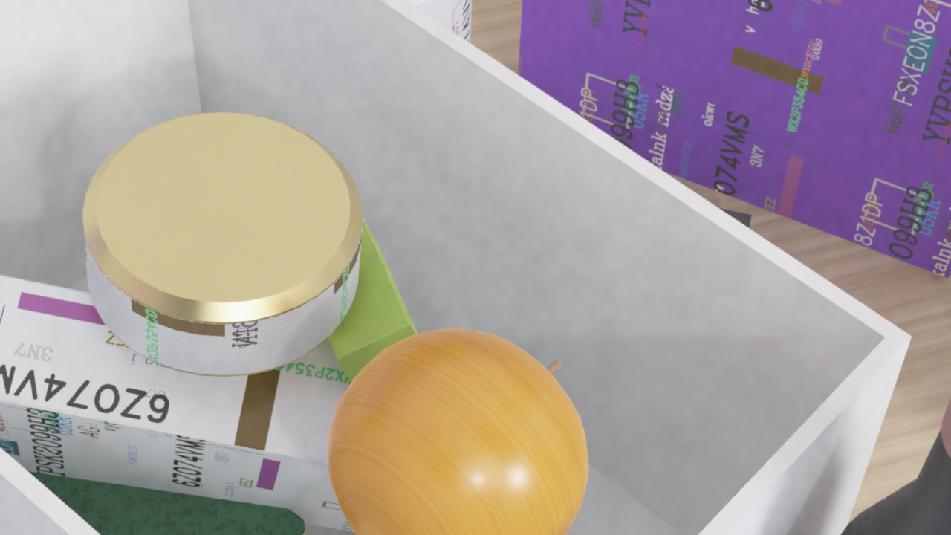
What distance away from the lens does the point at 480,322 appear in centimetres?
72.3

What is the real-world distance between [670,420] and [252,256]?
159 millimetres

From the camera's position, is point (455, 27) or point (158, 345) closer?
point (158, 345)

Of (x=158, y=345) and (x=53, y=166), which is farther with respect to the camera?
(x=53, y=166)

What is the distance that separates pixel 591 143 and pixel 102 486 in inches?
8.47

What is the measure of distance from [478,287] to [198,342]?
139mm

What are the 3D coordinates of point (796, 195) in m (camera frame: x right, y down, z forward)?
(0.127, -0.028, 0.795)

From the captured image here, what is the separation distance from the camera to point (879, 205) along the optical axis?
778mm

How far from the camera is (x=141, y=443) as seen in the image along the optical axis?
2.097 feet

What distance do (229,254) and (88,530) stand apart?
0.368 feet

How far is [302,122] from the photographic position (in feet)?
2.377

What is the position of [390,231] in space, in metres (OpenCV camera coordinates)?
(-0.031, -0.013, 0.728)

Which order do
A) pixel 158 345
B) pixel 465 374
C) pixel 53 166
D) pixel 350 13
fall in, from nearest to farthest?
pixel 465 374 → pixel 158 345 → pixel 350 13 → pixel 53 166

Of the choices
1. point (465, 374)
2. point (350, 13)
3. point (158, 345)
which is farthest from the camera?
point (350, 13)

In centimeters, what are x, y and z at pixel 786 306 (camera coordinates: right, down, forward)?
(9.0, 1.1, 58.7)

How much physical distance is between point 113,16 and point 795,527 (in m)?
0.295

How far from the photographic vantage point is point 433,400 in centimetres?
52.3

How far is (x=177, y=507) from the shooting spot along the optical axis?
68.7 centimetres

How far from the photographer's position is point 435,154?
2.209ft

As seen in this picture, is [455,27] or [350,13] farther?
[455,27]

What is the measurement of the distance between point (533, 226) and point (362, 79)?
0.078 metres

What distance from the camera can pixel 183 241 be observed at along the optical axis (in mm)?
603

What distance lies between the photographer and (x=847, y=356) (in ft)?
1.907
